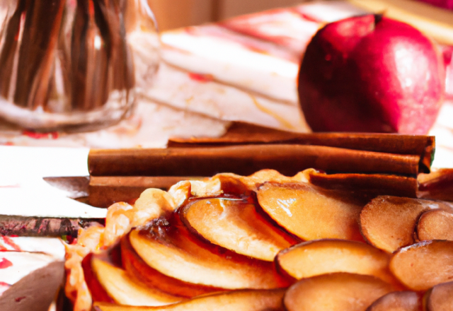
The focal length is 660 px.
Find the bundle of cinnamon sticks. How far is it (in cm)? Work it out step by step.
Position in the image: (261, 154)
Edge pixels: (88, 168), (431, 157)
Span in the image = sqrt((431 - 88)^2 + (168 - 157)^2) = 343 px
Actual span: about 14.6 cm
Depth = focal length * actual span / span in the image = 660 * 14.6 / 343 = 28.1 cm
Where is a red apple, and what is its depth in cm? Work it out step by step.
Position in the image: (371, 77)
Edge pixels: (299, 75), (443, 80)
Span in the image = sqrt((443 - 299)^2 + (80 - 75)^2) = 144 px
Actual span: about 7.1 cm
Depth = focal length * actual span / span in the image = 660 * 7.1 / 144 = 32.5 cm
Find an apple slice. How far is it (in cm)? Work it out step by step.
Position in the image: (199, 259)
Edge pixels: (130, 237), (286, 285)
Span in the image = sqrt((286 - 130)^2 + (285 - 237)^2) = 163 px
Actual span: about 5.5 cm
Depth = focal length * actual span / span in the image = 660 * 5.5 / 163 = 22.3 cm
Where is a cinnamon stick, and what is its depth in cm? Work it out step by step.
Position in the image: (244, 161)
Edge pixels: (88, 161), (417, 161)
Span in the image = 417 - 88 = 329 px
Actual span: about 14.0 cm
Depth = focal length * actual span / span in the image = 660 * 14.0 / 329 = 28.1 cm
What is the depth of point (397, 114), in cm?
32.0
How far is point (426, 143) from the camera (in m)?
0.275
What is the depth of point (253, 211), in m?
0.243
